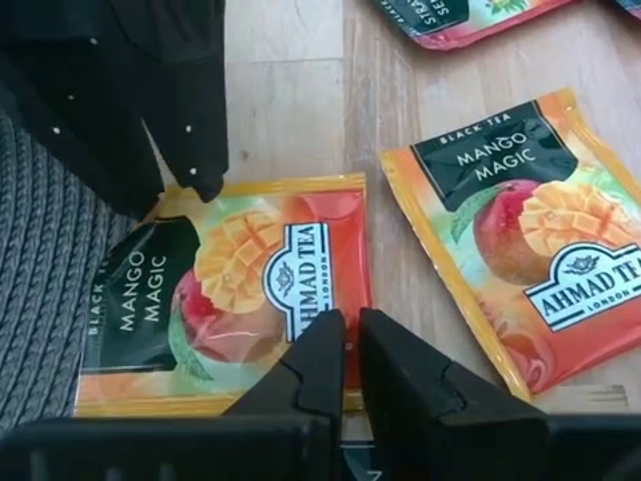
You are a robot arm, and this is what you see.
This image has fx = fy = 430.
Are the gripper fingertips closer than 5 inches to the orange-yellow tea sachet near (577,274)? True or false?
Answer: True.
